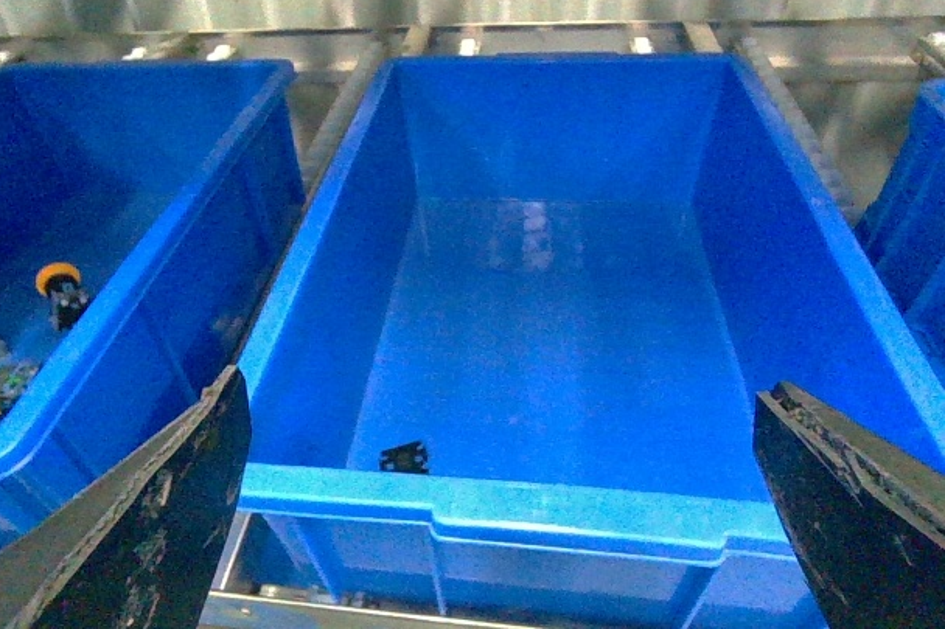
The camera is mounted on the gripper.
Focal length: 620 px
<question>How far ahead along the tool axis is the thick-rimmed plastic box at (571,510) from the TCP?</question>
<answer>3.8 in forward.</answer>
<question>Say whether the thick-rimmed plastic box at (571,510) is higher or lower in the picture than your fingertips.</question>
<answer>Lower.</answer>
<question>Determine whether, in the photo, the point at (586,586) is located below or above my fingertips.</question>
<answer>Below.</answer>
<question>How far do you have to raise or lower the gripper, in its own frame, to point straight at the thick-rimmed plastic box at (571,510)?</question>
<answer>5.9 in down.</answer>
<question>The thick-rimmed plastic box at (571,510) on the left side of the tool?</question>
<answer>No.</answer>
